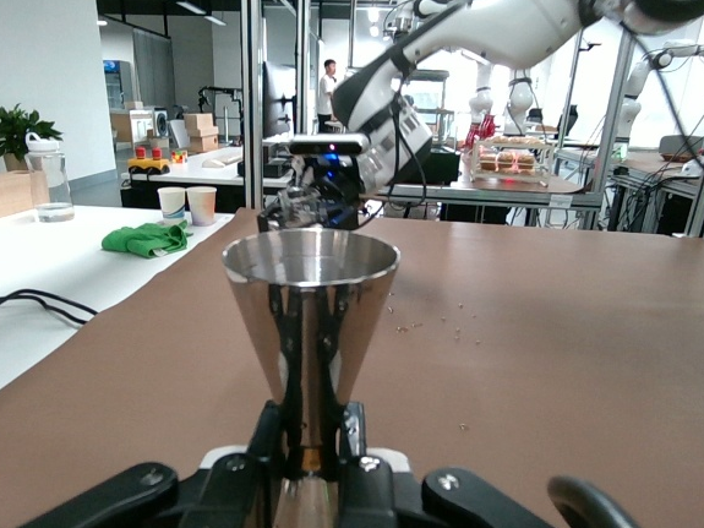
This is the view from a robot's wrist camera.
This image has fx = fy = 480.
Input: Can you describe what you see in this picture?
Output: Your gripper is holding a shiny metal cone-shaped object over a brown tabletop, with a robot arm ahead, a cloth and paper cups to the left, and more robot arms and workbenches in the background.
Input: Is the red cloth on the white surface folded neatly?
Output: The cloth on the white surface is green, not red, and it's crumpled rather than neatly folded.
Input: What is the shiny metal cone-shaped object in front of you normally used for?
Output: Pouring things into narrow openings
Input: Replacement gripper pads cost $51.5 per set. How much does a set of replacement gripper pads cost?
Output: $51.5 per set
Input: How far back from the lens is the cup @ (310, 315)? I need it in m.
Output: Looks like 0.113 m.
